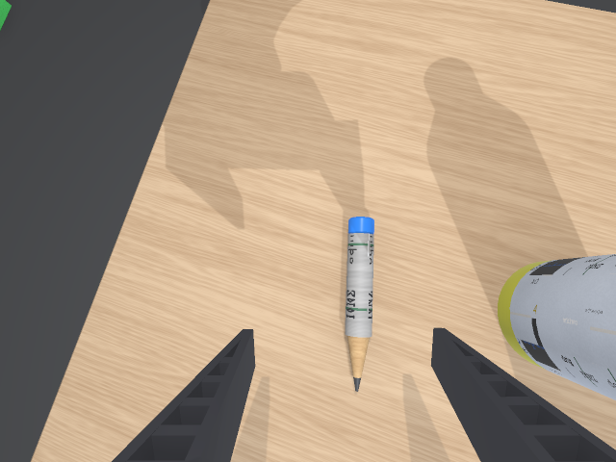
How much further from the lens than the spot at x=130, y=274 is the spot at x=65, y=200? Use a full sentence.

The offset in depth of the spot at x=65, y=200 relative to the spot at x=130, y=274 is 0.873m.

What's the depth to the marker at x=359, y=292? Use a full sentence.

The estimated depth of the marker at x=359, y=292 from the camera is 0.189m.

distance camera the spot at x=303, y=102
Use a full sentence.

The spot at x=303, y=102 has a depth from the camera of 0.227m.

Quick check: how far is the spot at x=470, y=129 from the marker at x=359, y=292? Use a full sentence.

The straight-line distance between the spot at x=470, y=129 and the marker at x=359, y=292 is 0.127m.

